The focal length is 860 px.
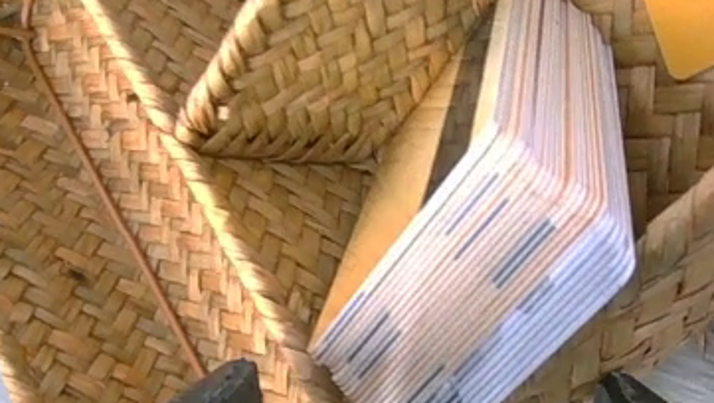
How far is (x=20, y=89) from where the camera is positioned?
0.31 metres

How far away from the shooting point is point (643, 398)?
0.12 meters

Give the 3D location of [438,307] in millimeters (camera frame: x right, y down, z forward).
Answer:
(12, 16, 128)

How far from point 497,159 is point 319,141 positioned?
0.08m

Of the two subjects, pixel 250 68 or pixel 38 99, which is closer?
pixel 250 68

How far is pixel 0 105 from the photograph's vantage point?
302 millimetres

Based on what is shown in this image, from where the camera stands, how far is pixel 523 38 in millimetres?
153

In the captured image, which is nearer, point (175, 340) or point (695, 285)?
point (695, 285)

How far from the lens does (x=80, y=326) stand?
0.25m

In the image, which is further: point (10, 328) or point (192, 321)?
point (192, 321)

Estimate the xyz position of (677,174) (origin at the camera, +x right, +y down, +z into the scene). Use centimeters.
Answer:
(6.3, -0.5, 16.3)

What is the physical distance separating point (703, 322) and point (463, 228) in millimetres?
61

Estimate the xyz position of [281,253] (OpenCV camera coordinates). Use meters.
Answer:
(-0.015, 0.011, 0.174)

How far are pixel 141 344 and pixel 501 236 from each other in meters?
0.16

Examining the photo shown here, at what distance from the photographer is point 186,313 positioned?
0.26 m

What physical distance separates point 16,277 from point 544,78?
0.17 metres

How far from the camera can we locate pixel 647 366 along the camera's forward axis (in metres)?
0.16

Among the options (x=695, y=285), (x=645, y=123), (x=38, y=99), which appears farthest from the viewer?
(x=38, y=99)

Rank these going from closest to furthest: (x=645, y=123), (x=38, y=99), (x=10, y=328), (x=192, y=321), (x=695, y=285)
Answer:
1. (x=695, y=285)
2. (x=645, y=123)
3. (x=10, y=328)
4. (x=192, y=321)
5. (x=38, y=99)

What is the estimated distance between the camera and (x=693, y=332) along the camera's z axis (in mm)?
156

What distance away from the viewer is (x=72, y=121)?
1.018 feet

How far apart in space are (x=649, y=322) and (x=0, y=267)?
0.620 feet

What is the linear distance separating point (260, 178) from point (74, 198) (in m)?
0.12
